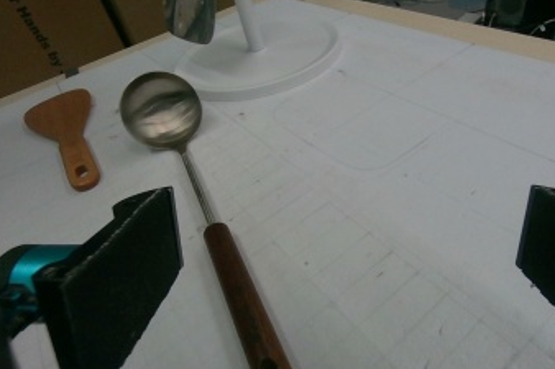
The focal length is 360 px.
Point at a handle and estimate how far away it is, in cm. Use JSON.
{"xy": [270, 366], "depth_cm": 15.9}
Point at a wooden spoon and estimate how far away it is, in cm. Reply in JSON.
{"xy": [58, 118], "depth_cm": 40.3}
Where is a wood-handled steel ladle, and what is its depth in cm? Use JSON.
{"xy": [161, 104], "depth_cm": 32.2}
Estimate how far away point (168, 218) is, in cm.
8.7
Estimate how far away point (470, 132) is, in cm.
28.2
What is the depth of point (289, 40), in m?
0.449
